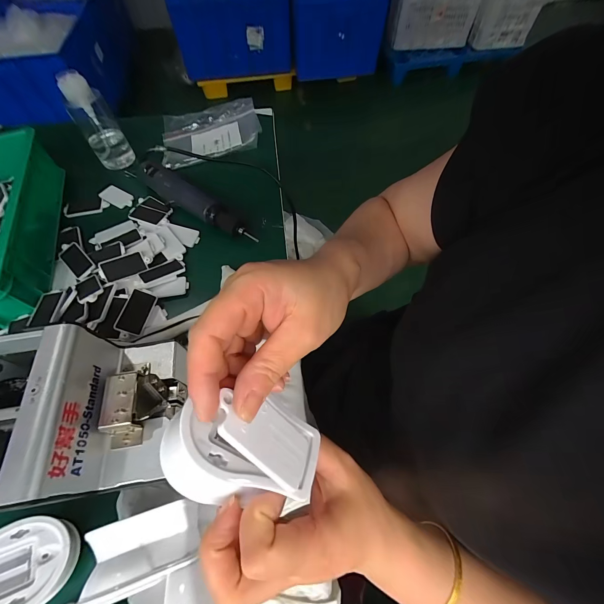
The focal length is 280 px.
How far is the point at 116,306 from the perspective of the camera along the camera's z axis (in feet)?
1.24

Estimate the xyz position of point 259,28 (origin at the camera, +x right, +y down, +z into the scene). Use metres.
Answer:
(-0.233, -1.495, 1.547)

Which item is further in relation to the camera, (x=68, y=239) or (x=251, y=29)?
(x=251, y=29)

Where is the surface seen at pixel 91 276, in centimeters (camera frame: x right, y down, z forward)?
(-30.8, -3.7, 41.4)

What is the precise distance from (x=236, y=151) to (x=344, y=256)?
44.0 cm

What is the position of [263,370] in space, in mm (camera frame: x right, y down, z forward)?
(-22, 38, 159)

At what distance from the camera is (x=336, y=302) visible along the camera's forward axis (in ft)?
0.60

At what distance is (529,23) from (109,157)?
102.08 inches

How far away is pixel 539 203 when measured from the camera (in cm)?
22.3

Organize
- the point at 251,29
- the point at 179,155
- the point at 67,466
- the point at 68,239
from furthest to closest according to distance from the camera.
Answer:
the point at 251,29 > the point at 179,155 > the point at 68,239 > the point at 67,466

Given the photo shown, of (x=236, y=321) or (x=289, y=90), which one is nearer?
(x=236, y=321)

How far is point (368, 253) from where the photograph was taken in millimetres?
255

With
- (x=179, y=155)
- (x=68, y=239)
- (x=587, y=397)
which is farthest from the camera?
(x=179, y=155)

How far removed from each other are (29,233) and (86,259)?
88 mm

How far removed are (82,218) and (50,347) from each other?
0.35 metres

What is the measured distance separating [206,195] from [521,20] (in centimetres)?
252.3

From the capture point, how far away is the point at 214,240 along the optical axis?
456 mm

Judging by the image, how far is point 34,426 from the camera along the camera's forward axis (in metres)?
0.20

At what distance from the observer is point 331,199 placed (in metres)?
1.57

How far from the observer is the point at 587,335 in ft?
0.48

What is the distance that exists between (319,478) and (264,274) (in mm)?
150

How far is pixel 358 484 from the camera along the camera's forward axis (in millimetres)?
196

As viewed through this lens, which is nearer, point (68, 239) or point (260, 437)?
point (260, 437)
